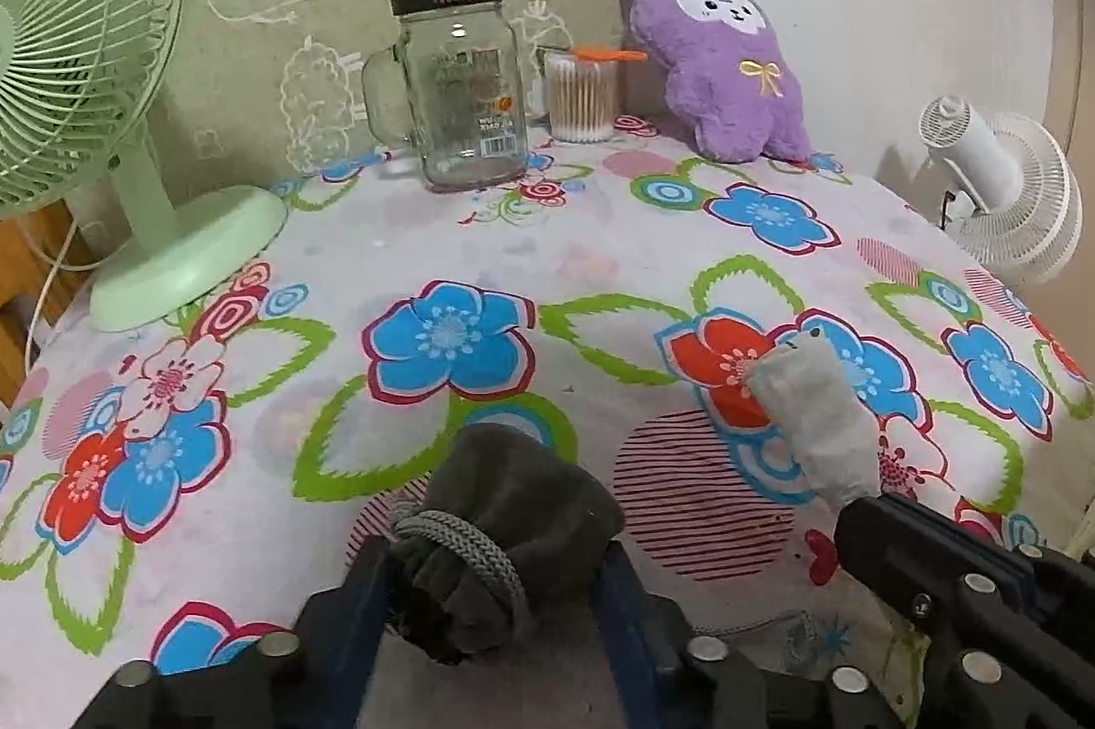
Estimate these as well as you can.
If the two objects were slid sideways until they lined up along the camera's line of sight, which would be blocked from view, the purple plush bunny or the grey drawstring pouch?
the purple plush bunny
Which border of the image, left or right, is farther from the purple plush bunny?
left
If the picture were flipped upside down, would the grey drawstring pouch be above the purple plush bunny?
yes
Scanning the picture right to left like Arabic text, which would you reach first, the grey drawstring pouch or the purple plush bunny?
the purple plush bunny
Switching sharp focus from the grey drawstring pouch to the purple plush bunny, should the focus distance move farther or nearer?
farther
